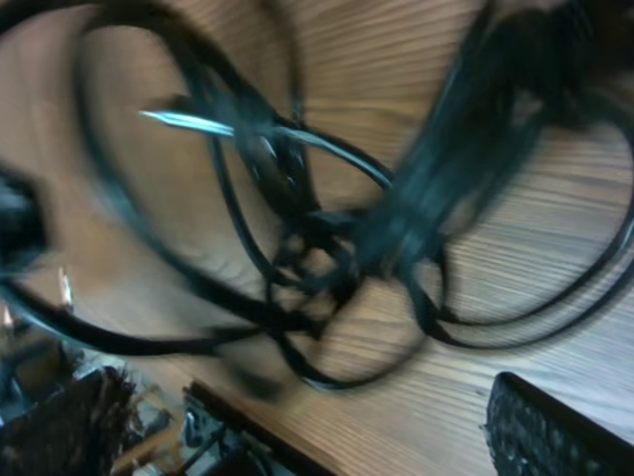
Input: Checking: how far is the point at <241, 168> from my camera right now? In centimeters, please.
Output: The camera is 41.1 centimeters from the point at <241, 168>.
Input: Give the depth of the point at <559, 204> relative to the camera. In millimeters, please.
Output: Its depth is about 245 millimeters.
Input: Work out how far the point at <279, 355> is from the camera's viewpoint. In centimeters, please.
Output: Around 44.8 centimeters.
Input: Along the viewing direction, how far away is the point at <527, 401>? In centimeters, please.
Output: Around 8.3 centimeters.
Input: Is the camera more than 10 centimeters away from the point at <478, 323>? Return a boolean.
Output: true
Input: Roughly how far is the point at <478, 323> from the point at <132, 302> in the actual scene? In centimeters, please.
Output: I get 52.7 centimeters.
